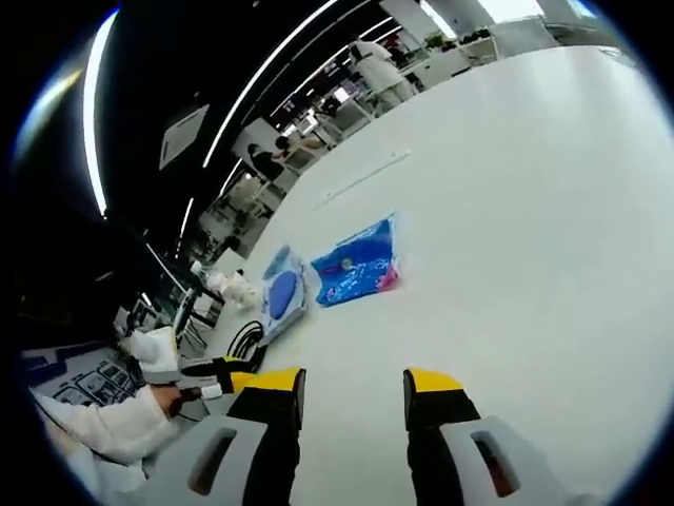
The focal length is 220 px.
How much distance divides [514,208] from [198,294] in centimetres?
100.9

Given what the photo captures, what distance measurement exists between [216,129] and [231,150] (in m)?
1.16

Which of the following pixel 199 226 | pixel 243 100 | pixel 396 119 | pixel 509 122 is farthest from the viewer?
pixel 199 226

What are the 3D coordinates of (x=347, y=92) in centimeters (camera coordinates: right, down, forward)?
(-5.8, -251.7, 253.5)

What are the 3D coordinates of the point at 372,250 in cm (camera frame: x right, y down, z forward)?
(2.5, -1.7, 26.2)

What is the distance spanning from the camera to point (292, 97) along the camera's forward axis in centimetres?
273.6

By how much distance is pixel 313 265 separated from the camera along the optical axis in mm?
295

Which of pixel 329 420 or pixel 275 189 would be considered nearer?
pixel 329 420

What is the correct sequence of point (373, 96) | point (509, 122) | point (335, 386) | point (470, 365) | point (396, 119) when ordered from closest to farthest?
point (470, 365)
point (335, 386)
point (509, 122)
point (396, 119)
point (373, 96)

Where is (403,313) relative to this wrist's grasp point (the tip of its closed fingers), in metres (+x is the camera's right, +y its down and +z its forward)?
(0.037, -0.011, 0.067)

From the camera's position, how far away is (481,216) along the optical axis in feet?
0.62

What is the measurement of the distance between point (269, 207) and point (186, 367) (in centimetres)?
439.4

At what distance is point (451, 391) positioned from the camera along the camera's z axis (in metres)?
0.08

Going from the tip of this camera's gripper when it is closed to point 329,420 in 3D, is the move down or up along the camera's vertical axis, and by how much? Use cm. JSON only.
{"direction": "down", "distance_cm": 9.2}

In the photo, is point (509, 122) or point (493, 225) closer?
point (493, 225)

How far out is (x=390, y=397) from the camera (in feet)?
0.50

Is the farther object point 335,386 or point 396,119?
point 396,119

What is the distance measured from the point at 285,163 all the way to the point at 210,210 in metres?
3.27

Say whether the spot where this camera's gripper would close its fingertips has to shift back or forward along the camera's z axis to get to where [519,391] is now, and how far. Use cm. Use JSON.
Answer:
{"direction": "back", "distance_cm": 3.8}

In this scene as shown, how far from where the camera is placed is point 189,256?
452.1cm

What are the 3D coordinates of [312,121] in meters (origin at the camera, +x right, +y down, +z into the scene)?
(-0.647, -2.387, 3.127)

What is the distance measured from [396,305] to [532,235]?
142 millimetres

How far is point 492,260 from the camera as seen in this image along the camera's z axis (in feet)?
0.52

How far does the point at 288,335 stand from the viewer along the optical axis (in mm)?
307

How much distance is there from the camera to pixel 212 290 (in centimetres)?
47.7

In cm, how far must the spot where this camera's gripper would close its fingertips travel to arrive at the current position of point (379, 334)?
7.4

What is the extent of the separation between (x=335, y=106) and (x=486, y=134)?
2.48m
